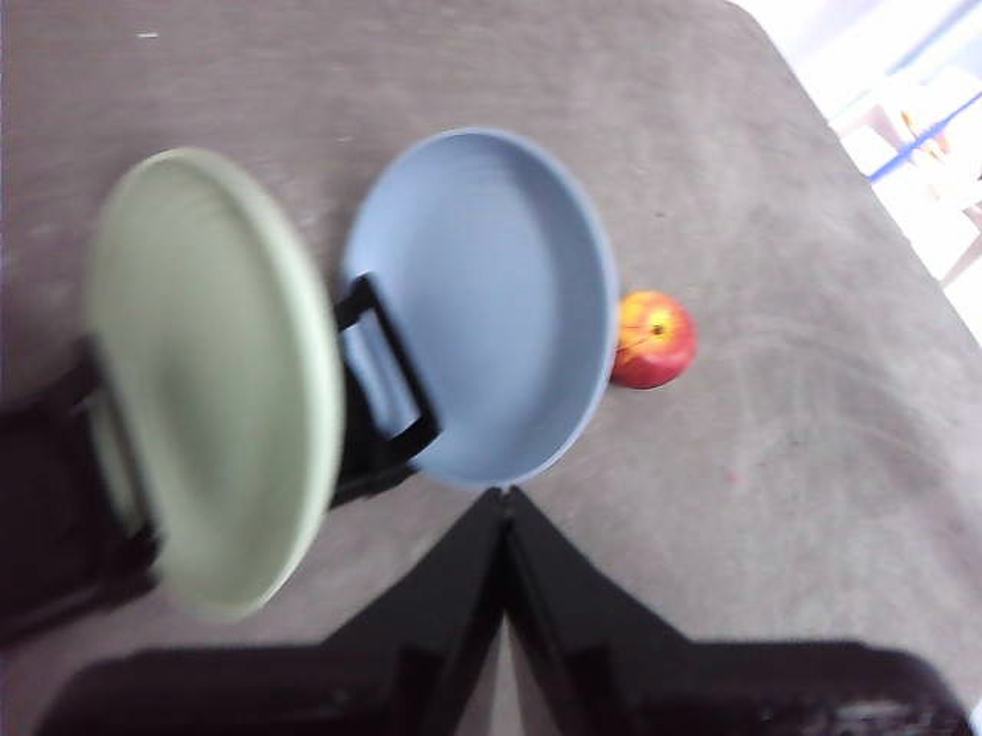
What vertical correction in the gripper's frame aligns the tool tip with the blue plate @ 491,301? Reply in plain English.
The up/down offset of the blue plate @ 491,301 from the tool axis, in the tool frame, is 3.4 centimetres down.
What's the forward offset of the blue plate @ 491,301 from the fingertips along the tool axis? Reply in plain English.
28.8 centimetres in the pointing direction.
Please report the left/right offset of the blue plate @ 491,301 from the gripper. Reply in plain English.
Roughly 0.7 centimetres left for the blue plate @ 491,301.
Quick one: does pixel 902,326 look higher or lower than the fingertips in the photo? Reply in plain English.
In the photo, pixel 902,326 appears higher than the fingertips.
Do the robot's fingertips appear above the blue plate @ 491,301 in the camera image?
No.
